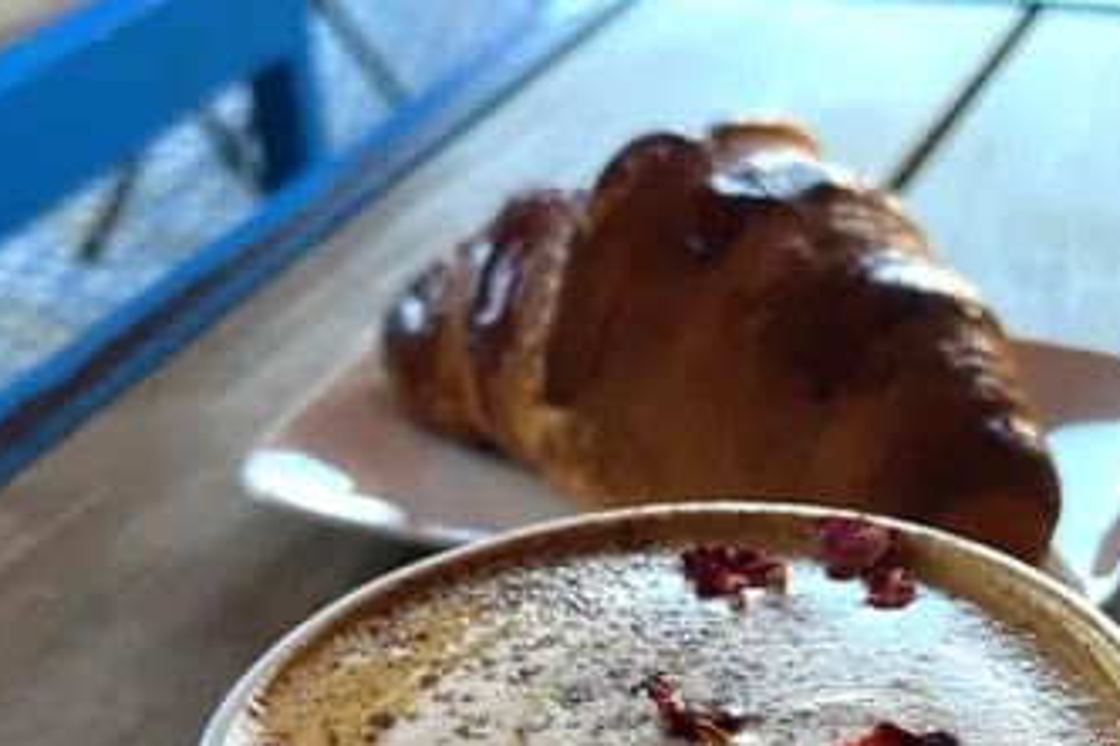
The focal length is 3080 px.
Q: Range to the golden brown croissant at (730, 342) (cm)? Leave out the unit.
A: 51.1
